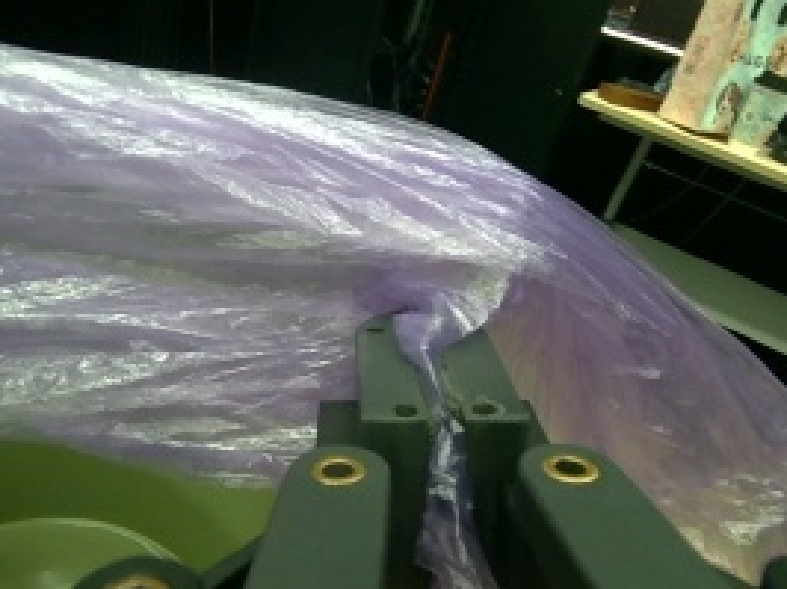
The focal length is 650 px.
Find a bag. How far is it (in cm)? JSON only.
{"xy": [750, 22], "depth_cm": 119.2}
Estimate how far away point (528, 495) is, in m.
0.067
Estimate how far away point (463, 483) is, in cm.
8.1
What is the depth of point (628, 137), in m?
1.741
